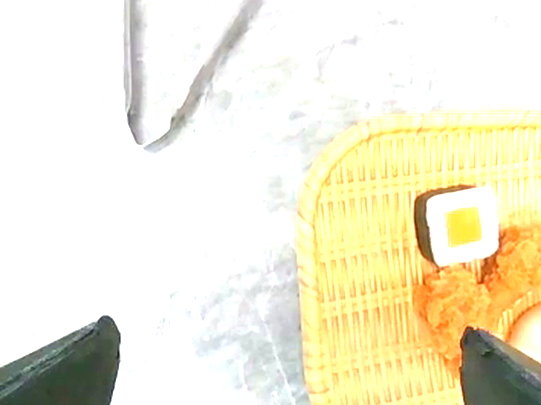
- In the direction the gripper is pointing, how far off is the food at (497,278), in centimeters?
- around 13.0 centimetres
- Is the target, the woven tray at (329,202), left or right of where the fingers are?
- right
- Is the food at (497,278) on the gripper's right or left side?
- right
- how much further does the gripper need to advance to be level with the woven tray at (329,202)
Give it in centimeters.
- around 15.7 centimetres
